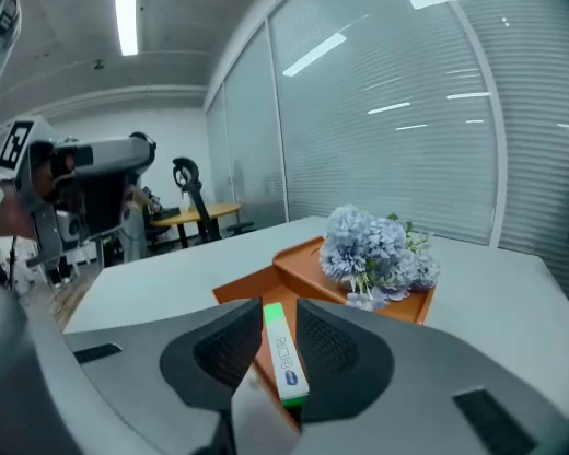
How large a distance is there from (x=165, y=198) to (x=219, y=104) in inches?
80.63

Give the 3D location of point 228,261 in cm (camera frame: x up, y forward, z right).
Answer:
(-11.1, 50.2, -17.7)

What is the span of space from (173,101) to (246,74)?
2418mm

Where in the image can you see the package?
(281, 356)

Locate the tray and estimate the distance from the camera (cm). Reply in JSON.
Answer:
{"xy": [248, 290], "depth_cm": 29.6}

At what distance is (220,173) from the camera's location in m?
2.515

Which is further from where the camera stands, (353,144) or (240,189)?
(240,189)

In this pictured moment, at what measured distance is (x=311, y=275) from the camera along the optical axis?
0.843ft

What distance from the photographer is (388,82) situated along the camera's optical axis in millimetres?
477

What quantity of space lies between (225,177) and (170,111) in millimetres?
2105

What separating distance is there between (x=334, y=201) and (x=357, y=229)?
786mm

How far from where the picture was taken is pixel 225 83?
1.665 m

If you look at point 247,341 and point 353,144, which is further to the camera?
point 353,144

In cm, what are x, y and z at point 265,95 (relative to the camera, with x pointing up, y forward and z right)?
(108.8, 112.0, -14.5)

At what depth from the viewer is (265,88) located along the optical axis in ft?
3.602

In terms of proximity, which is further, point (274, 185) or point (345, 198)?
point (274, 185)

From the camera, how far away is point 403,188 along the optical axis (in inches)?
23.26

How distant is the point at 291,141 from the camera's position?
1.038 metres

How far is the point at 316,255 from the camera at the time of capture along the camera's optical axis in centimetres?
32.2
